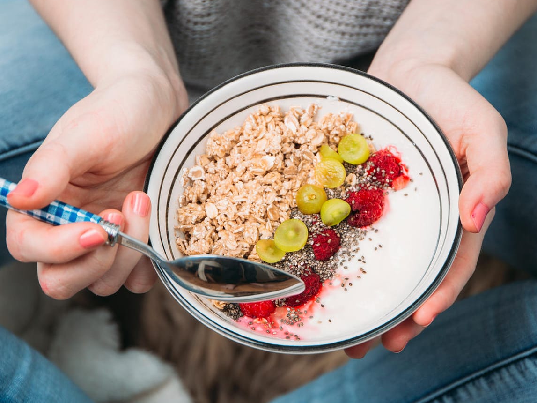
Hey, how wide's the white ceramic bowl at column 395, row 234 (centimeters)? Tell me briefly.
About 15.5 centimetres across.

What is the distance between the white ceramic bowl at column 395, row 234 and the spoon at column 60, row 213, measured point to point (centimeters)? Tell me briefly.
Somewhere around 16.8 centimetres.

